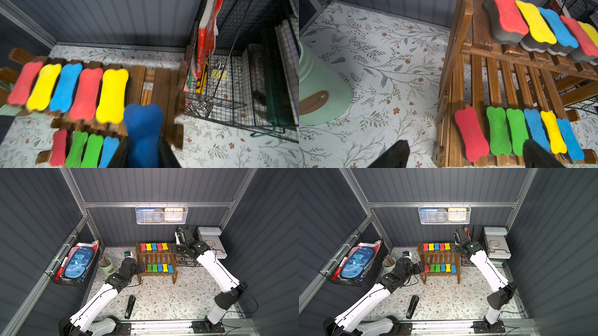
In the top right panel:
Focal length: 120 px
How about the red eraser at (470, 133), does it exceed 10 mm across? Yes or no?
yes
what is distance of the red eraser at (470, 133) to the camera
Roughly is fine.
181 mm
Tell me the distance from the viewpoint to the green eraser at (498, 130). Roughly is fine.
197 mm
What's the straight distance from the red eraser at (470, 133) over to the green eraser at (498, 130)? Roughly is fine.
48 mm
